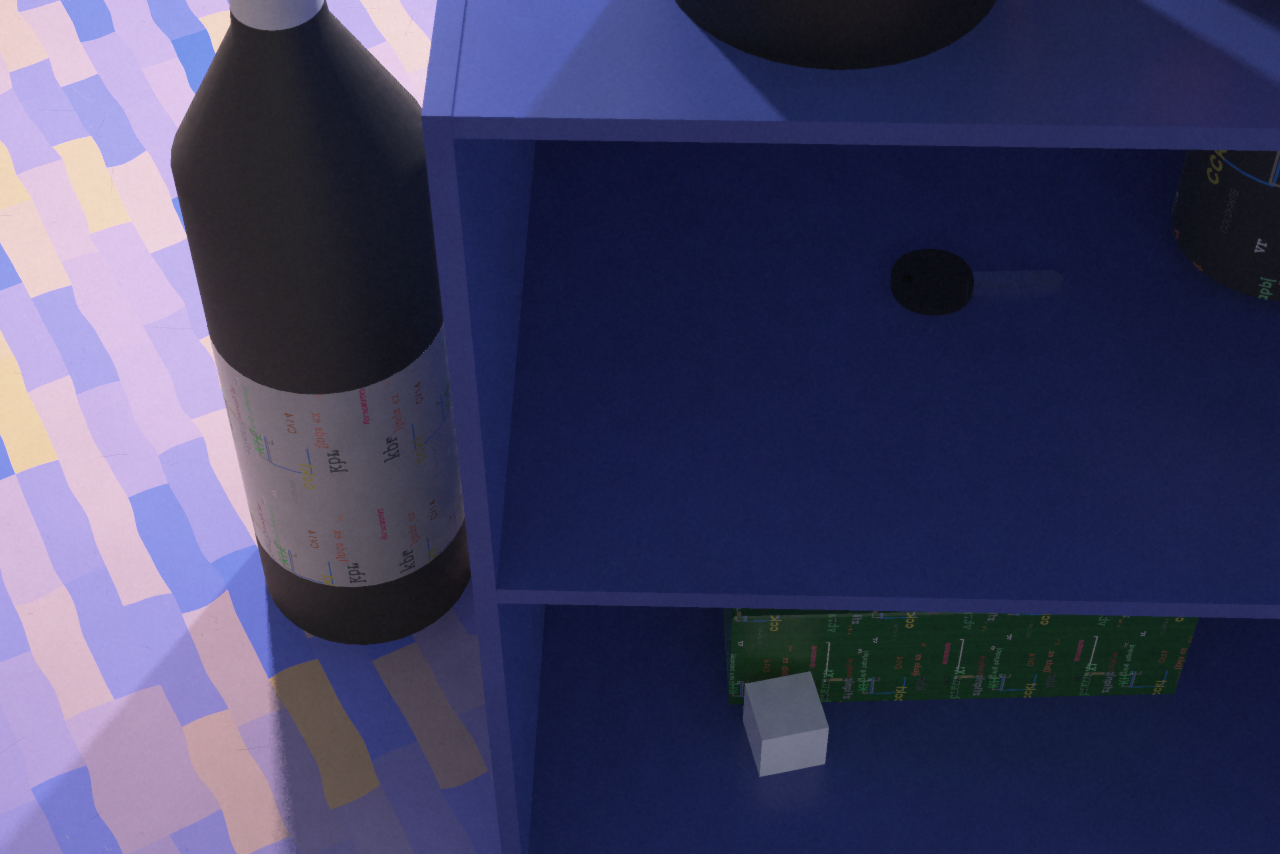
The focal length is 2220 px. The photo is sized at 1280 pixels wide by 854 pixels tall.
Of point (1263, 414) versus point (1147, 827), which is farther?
point (1147, 827)

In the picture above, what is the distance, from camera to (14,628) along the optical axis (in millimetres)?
905

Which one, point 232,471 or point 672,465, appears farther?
point 232,471

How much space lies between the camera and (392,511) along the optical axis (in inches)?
33.05

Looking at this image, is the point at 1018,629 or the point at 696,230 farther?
the point at 1018,629

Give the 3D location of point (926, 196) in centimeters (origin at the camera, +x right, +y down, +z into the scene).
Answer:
(10.1, -8.1, 78.1)

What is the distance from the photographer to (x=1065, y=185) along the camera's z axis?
78.4 centimetres

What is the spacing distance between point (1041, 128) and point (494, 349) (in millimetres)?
194

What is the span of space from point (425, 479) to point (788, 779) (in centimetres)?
18.0

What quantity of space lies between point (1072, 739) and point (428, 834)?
251mm

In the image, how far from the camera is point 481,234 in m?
0.606

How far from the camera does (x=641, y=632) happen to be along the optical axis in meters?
0.894

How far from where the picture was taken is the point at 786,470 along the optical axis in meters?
0.701

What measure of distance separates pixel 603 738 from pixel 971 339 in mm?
231

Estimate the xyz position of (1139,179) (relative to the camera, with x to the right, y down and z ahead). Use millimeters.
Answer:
(177, -88, 786)

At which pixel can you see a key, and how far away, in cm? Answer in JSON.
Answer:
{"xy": [951, 281], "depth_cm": 74.9}

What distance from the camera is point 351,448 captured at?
805 mm

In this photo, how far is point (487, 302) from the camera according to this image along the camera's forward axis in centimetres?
62.7
